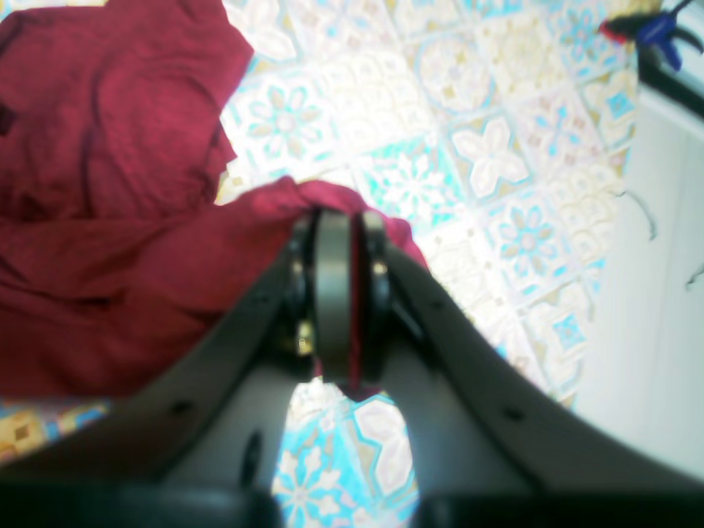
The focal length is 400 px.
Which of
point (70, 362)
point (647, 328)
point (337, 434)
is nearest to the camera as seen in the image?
point (70, 362)

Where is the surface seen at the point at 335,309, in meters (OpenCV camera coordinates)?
(-0.004, 0.011, 0.097)

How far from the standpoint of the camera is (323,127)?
0.35 metres

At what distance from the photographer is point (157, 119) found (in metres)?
0.30

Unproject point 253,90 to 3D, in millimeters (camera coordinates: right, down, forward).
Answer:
(-84, -147, 337)

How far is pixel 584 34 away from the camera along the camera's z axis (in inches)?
17.86

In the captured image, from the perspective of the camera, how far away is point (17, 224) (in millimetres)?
262

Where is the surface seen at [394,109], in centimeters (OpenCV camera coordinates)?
(3.9, -14.2, 37.1)

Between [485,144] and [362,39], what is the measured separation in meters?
0.15

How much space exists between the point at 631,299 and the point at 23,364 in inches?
19.90

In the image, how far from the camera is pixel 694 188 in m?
0.45

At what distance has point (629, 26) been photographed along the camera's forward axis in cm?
45.3

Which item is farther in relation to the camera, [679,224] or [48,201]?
[679,224]

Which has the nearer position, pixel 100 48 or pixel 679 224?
pixel 100 48

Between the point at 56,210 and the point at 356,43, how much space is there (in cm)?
28.6

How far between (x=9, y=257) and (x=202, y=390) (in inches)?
10.96

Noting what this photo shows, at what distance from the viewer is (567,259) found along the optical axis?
388 mm

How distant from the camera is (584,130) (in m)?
0.43

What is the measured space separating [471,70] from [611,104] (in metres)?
0.17

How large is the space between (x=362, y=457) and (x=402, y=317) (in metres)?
0.25

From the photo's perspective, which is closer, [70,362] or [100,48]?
[70,362]

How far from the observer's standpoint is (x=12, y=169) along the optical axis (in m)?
0.26

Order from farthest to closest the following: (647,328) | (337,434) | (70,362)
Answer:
1. (647,328)
2. (337,434)
3. (70,362)
